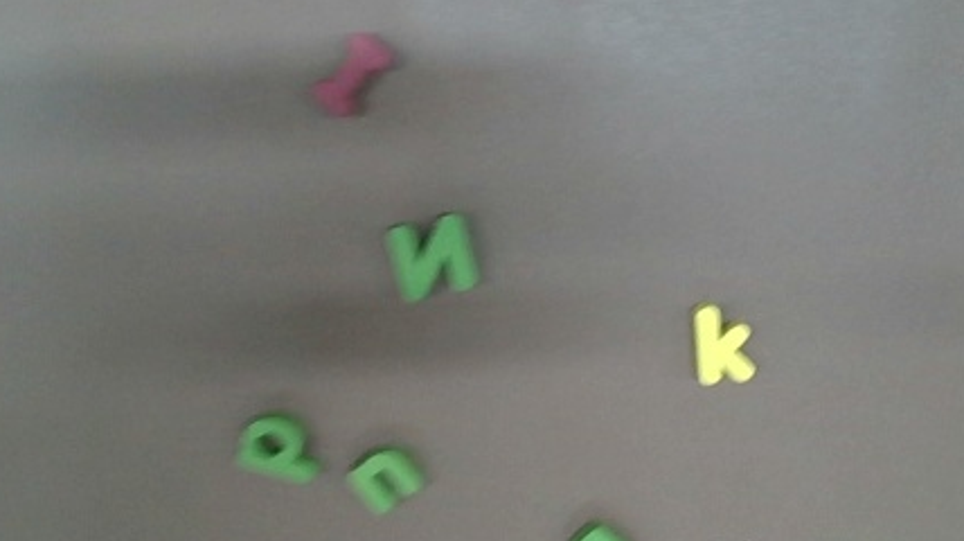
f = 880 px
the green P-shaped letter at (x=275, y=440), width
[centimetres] It measures about 2.8 centimetres.
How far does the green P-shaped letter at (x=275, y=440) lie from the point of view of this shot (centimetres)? About 37.3 centimetres.
